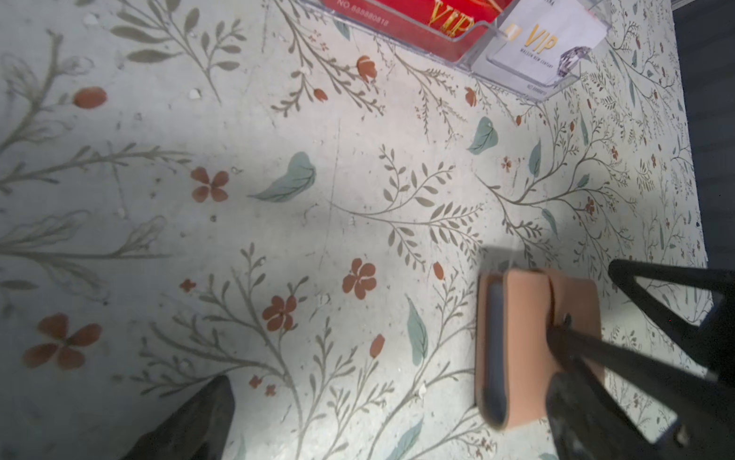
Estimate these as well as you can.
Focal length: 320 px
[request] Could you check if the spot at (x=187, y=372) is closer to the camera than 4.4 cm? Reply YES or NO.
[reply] NO.
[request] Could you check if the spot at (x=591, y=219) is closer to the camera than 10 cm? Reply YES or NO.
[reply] NO.
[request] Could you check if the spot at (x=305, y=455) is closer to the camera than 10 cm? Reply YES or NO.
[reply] NO.
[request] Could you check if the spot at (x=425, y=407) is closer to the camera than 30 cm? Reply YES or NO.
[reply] YES.
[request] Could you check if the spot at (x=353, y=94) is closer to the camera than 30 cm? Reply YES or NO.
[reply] YES.
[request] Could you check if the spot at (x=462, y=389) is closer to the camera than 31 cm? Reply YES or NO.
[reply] YES.
